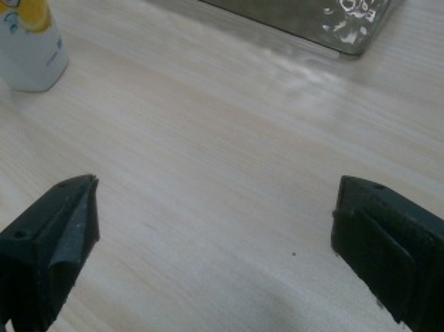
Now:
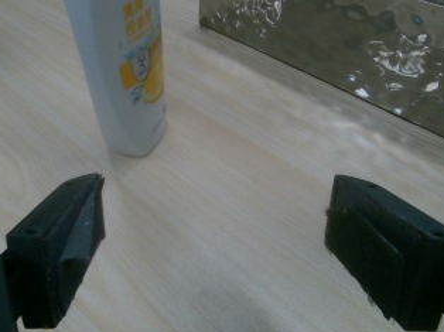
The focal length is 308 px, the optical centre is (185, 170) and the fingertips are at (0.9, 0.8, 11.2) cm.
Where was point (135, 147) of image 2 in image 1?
[33, 83]
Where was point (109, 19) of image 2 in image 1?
out of view
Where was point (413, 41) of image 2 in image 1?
out of view
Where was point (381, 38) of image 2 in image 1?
out of view
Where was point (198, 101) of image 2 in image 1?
[101, 37]
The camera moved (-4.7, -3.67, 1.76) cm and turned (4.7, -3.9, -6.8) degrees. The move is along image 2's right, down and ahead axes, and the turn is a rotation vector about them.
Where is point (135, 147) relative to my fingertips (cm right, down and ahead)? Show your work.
In image 1: (33, 83)
Lens distortion: small
Corrected for the turn = (33, 83) rotated by (-4.7, 3.9, 6.8) degrees = (70, 97)
Shift in x = 70 − 135 = -65 px
Pixels from centre = 70 − 185 = -115 px
Depth = (focal length × move right − pixels from centre × move ahead) ÷ shift = (308 × (-4.7) − (-115) × 1.76) ÷ (-65) = (-1447.6 − (-202.4)) ÷ (-65) = -1245.2 ÷ (-65) = 19.2 cm
Right of the camera = (x − centre x) × depth ÷ focal length = (135 − 185) × 19.2 ÷ 308 = -3.1 cm
Down from the camera = (y − centre y) × depth ÷ focal length = (147 − 170) × 19.2 ÷ 308 = -1.4 cm
From the fingertips = (right, down, depth) − fingertips = (-3.1, -1.4, 19.2) − (0.9, 0.8, 11.2) = (-4.0, -2.2, 8.0) cm
Between the fingers? no
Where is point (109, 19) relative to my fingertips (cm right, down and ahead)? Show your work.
In image 1: out of view, so can't triangulate
Depth ≈ 12.4 cm
Right of the camera = (x − centre x) × depth ÷ focal length = (109 − 185) × 12.4 ÷ 308 = -3.1 cm
Down from the camera = (y − centre y) × depth ÷ focal length = (19 − 170) × 12.4 ÷ 308 = -6.1 cm
From the fingertips = (right, down, depth) − fingertips = (-3.1, -6.1, 12.4) − (0.9, 0.8, 11.2) = (-4.0, -6.9, 1.2) cm
Between the fingers? no
